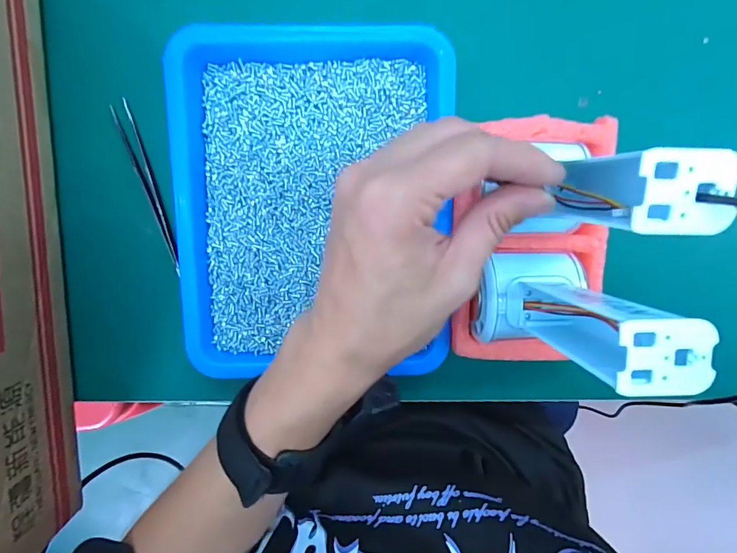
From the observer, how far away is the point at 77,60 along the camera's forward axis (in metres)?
0.276

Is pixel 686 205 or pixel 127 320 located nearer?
pixel 686 205

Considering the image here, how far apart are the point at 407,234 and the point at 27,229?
245 mm

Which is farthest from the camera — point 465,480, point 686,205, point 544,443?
point 544,443

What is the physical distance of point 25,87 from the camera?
248mm

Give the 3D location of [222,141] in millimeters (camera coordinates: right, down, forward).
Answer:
(-94, -87, 268)

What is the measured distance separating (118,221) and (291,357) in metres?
0.219

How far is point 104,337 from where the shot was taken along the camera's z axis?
0.321 metres

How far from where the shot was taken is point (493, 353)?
0.844 feet

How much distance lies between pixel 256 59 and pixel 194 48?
0.037 metres

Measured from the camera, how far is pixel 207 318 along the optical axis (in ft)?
0.907

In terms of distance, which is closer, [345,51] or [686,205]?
[686,205]

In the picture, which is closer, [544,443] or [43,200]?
[43,200]

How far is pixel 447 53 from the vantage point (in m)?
0.248

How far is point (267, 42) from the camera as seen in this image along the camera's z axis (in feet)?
0.848

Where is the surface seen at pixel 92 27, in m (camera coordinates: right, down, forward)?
(-0.180, -0.162, 0.270)

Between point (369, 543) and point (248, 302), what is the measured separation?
0.174 meters

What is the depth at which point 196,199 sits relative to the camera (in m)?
0.265

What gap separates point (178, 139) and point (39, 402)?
0.626ft

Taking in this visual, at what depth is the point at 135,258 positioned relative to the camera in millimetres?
340

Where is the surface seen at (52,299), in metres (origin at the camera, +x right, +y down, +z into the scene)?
(-0.210, 0.015, 0.276)

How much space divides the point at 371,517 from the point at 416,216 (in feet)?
0.764

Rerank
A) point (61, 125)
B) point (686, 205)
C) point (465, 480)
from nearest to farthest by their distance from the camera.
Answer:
point (686, 205) → point (61, 125) → point (465, 480)
